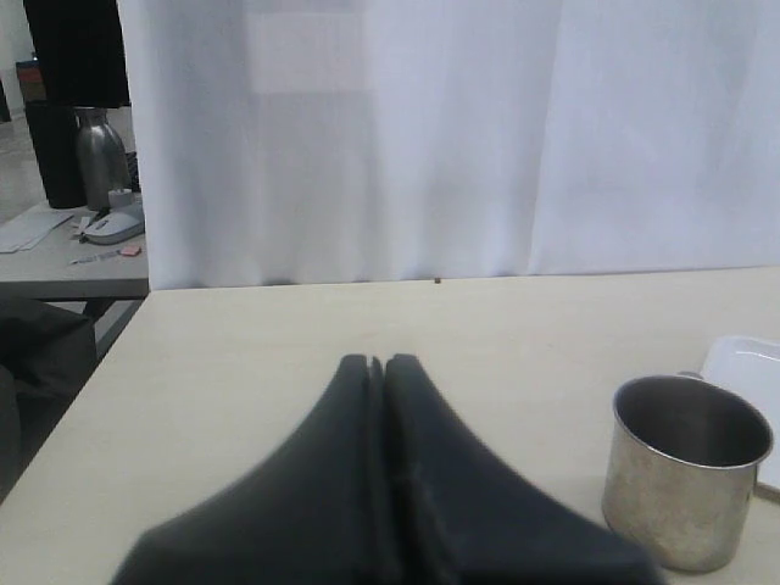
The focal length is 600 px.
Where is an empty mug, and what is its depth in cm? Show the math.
Location: (685, 468)
Opposite edges: (648, 551), (706, 383)
Size in pixels = sqrt((706 - 648)^2 + (551 - 383)^2) = 178 px
Physical size: about 10.3 cm
Depth = focal length * physical size / size in pixels = 600 * 10.3 / 178 = 34.7 cm
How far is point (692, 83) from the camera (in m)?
0.617
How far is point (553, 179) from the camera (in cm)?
64.5
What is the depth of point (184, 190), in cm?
62.2
